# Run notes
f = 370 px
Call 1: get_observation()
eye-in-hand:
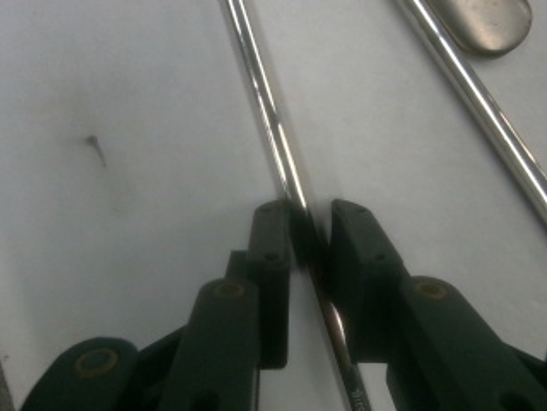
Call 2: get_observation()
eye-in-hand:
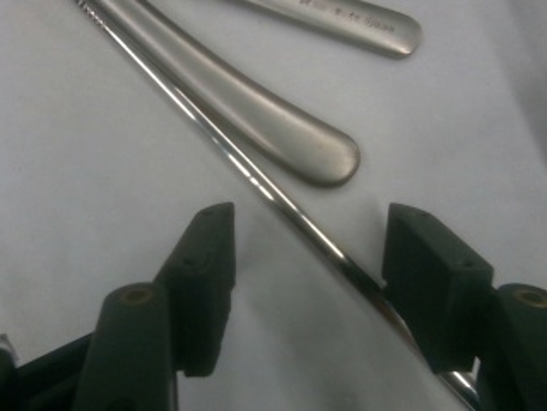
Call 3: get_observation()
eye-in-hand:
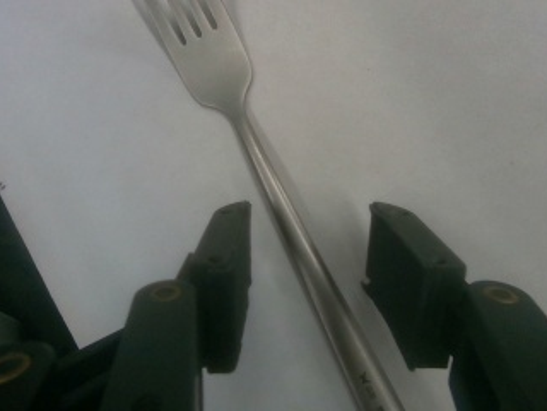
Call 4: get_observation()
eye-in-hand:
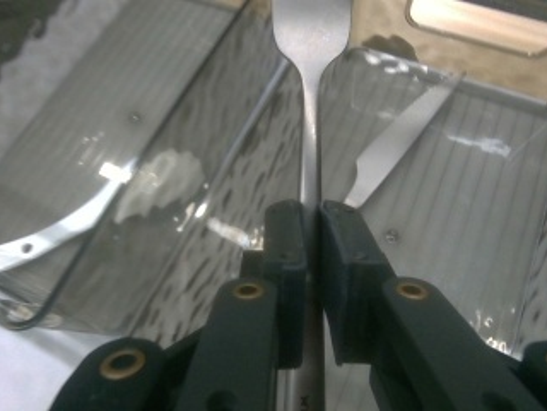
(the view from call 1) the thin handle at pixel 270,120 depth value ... 4.1 inches
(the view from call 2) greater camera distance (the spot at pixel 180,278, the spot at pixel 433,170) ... the spot at pixel 433,170
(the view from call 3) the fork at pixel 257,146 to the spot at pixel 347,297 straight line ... 2.3 inches
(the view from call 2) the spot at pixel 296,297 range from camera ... 4.4 inches
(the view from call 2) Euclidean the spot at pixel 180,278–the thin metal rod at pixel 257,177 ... 2.2 inches
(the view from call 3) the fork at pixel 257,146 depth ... 4.9 inches
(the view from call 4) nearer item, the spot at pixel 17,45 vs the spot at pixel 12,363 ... the spot at pixel 12,363
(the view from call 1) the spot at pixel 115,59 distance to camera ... 3.9 inches
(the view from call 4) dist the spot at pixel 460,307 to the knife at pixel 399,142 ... 4.1 inches
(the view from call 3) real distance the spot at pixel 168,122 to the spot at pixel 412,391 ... 4.7 inches
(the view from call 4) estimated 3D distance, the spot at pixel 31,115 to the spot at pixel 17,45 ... 1.9 inches
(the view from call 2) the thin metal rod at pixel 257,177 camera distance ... 4.5 inches
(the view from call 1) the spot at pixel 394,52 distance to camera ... 4.0 inches
